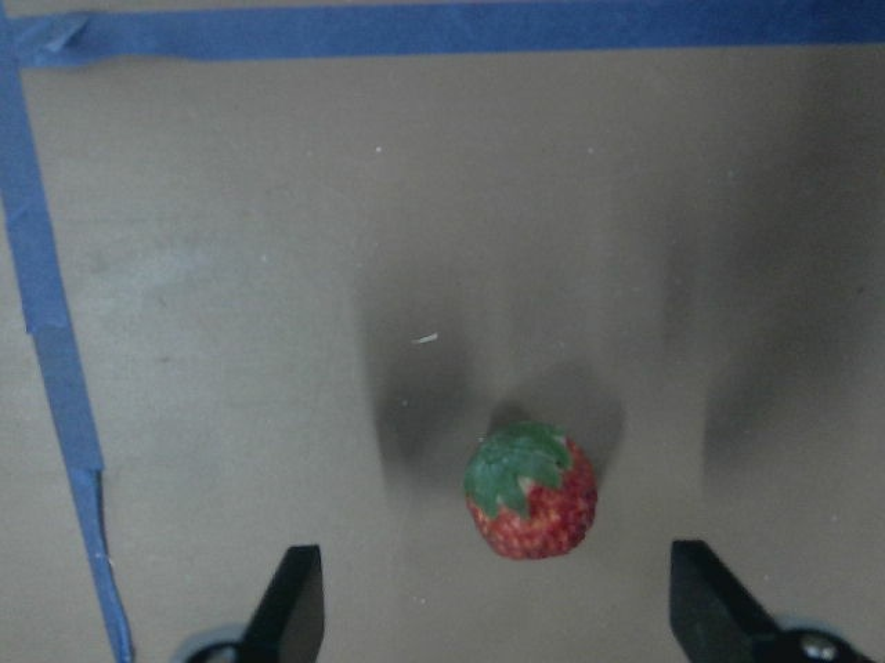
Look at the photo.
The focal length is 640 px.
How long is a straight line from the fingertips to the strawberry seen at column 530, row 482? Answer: about 2.9 cm
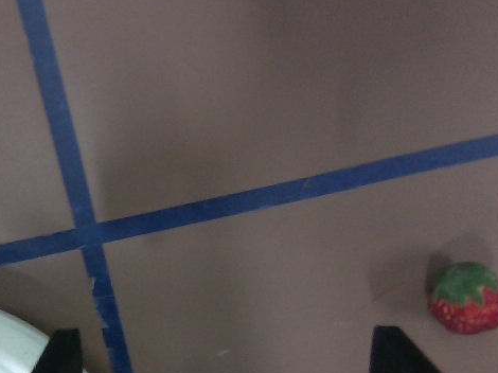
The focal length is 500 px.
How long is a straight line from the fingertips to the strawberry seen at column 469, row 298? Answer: about 12.5 cm
